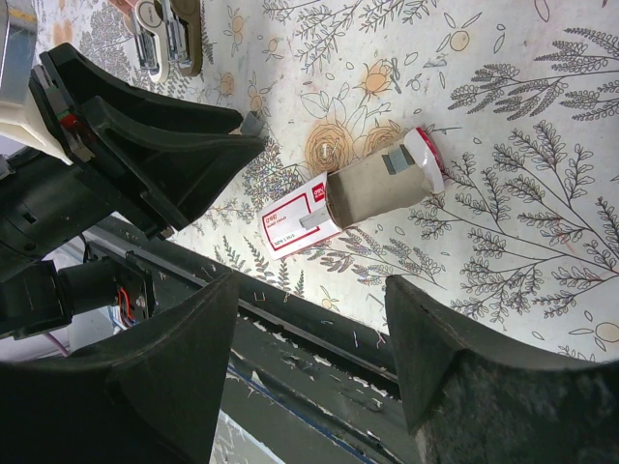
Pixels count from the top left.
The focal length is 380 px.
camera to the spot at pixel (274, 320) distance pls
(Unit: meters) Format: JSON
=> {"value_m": 0.327}
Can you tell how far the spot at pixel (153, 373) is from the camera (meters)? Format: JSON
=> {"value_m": 0.073}
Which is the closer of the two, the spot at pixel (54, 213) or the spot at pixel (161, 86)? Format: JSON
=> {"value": "spot at pixel (54, 213)"}
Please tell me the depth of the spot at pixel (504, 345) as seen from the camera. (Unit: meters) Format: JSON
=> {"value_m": 0.078}
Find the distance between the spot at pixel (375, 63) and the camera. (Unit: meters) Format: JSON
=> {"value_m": 0.212}
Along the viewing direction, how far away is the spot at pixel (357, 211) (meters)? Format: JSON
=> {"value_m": 0.227}
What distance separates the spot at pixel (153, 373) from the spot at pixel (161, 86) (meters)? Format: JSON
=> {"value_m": 0.359}
